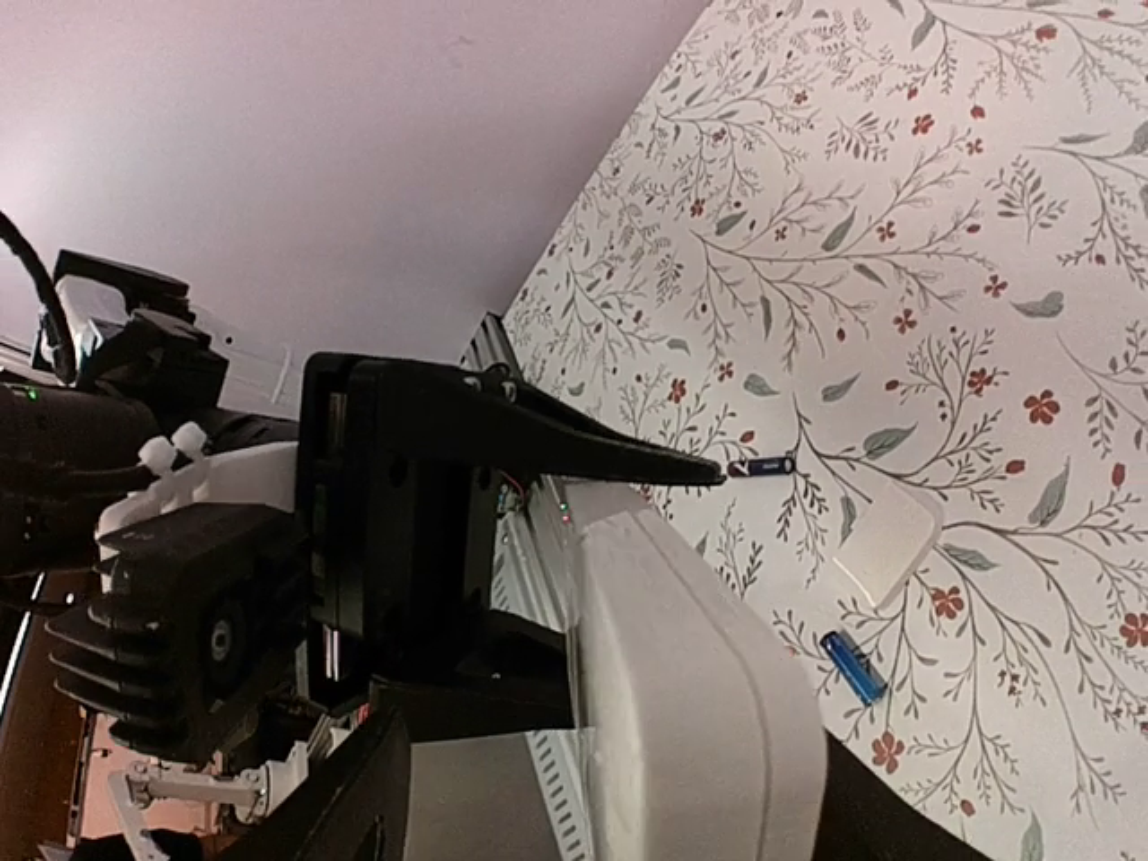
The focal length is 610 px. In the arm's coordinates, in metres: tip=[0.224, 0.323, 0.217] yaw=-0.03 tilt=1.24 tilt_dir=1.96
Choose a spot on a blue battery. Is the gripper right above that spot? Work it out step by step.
Blue battery: at (867, 686)
Going straight down, the gripper lands at: (964, 726)
Error right in the picture ≈ -0.042 m
Error up in the picture ≈ 0.030 m
Picture right, in the arm's axes = (cos(yaw), sin(yaw)) = (cos(-0.03), sin(-0.03)) = (1.000, -0.030)
Picture up, in the arm's axes = (-sin(yaw), cos(yaw)) = (0.030, 1.000)
Move = error right × picture right + error up × picture up = -0.042 × (1.000, -0.030) + 0.030 × (0.030, 1.000) = (-0.041, 0.031) m
Goal = tip + move = (0.224, 0.323) + (-0.041, 0.031) = (0.183, 0.354) m
Length of the move = √((-0.041)² + 0.031²) = 0.051 m
Lined up (within 0.02 m)? 0.051 ≥ 0.02, so no
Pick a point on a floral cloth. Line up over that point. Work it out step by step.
Floral cloth: at (854, 246)
Going straight down, the gripper lands at: (964, 726)
Error right in the picture ≈ 0.028 m (as if seen from straight overhead; perspective puts the point's pixel left of the landing spot)
Error up in the picture ≈ 0.266 m
Picture right, in the arm's axes = (cos(yaw), sin(yaw)) = (cos(-0.03), sin(-0.03)) = (1.000, -0.030)
Picture up, in the arm's axes = (-sin(yaw), cos(yaw)) = (0.030, 1.000)
Move = error right × picture right + error up × picture up = 0.028 × (1.000, -0.030) + 0.266 × (0.030, 1.000) = (0.036, 0.265) m
Goal = tip + move = (0.224, 0.323) + (0.036, 0.265) = (0.260, 0.588) m
Length of the move = √(0.036² + 0.265²) = 0.267 m
Lined up before the move (within 0.02 m)? 0.267 ≥ 0.02, so no
